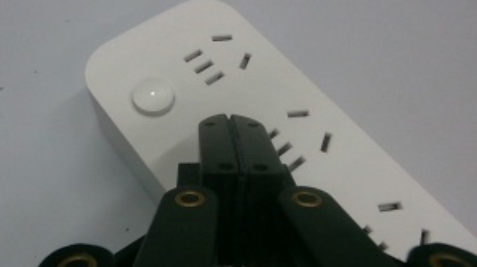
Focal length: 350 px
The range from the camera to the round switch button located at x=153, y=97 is 5 in.
